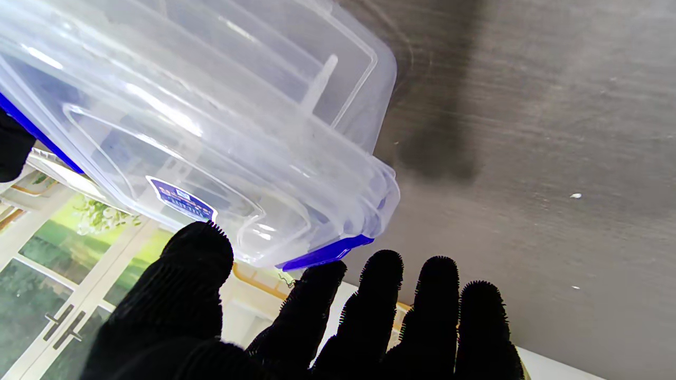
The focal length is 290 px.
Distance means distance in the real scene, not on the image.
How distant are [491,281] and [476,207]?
133 millimetres

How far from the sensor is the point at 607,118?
4.05 inches

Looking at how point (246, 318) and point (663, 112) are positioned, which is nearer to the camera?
point (663, 112)

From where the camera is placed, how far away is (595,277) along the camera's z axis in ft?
0.653

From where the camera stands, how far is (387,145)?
0.165 m

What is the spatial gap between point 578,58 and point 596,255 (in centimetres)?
14.6

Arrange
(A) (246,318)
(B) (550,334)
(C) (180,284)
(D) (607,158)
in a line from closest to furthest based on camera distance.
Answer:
(C) (180,284) → (D) (607,158) → (B) (550,334) → (A) (246,318)

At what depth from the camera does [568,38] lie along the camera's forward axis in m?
0.086

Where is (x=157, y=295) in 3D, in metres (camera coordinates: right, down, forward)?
(-0.038, 0.021, 0.064)

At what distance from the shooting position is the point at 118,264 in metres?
0.611

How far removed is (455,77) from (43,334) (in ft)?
2.625

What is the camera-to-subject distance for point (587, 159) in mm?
121

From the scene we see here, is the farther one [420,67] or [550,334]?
[550,334]

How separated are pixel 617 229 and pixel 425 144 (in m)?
0.111

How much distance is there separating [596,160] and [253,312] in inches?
20.16

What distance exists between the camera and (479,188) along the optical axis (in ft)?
0.541

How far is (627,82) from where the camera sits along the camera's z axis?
3.55 inches

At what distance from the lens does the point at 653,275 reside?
0.172 m

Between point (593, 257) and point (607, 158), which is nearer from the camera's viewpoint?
point (607, 158)

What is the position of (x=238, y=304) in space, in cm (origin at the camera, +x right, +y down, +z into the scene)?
(-16.5, 18.5, 52.2)

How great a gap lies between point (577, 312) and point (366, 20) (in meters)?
0.313

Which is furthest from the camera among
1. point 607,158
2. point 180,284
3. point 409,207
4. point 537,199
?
point 409,207

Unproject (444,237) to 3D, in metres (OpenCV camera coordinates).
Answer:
(0.094, 0.030, 0.236)
